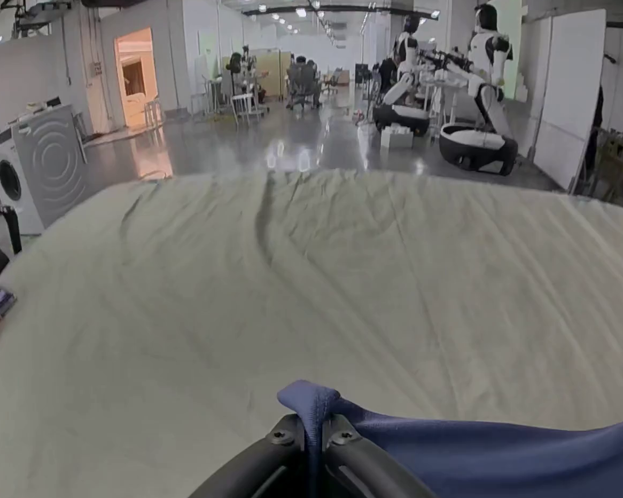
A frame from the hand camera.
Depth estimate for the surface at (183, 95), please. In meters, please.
5.676 meters
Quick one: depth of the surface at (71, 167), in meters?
1.794 meters
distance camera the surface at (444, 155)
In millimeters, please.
2624 millimeters
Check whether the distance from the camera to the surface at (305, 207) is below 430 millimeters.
no
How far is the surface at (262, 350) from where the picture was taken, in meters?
0.315 meters
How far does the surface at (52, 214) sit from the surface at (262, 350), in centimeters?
229.0 centimeters
